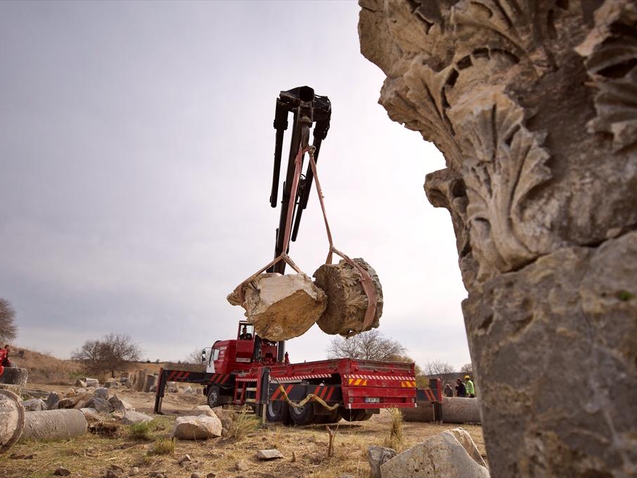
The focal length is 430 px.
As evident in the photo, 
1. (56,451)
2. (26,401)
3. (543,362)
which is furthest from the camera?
(26,401)

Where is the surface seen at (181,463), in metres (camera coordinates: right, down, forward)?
(-1.53, 2.50, 4.77)

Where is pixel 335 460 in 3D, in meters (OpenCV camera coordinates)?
(0.19, 2.52, 4.87)

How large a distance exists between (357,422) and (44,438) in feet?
21.2

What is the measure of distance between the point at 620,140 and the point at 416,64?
85 cm

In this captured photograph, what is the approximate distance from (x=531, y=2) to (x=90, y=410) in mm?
8918

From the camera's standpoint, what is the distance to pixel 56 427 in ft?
20.8

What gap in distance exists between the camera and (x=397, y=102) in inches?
76.4

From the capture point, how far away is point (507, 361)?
1.33 meters

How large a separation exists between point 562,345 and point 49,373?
36.4 metres

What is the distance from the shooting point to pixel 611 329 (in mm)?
1101

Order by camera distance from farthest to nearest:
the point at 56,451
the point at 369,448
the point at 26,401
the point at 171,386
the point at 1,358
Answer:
the point at 171,386
the point at 1,358
the point at 26,401
the point at 56,451
the point at 369,448

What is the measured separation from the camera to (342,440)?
21.2 feet

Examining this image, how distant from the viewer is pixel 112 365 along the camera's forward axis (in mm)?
35212

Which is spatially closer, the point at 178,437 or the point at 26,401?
the point at 178,437

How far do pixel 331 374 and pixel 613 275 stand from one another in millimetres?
7329

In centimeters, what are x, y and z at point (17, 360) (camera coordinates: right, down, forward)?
(-2512, 1010, 3579)

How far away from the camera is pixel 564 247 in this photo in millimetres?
1239

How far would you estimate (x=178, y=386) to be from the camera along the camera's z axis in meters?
25.6

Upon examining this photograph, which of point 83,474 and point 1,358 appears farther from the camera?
point 1,358

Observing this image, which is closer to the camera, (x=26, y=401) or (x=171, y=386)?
(x=26, y=401)

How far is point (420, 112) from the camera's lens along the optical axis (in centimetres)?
189

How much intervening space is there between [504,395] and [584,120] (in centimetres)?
89
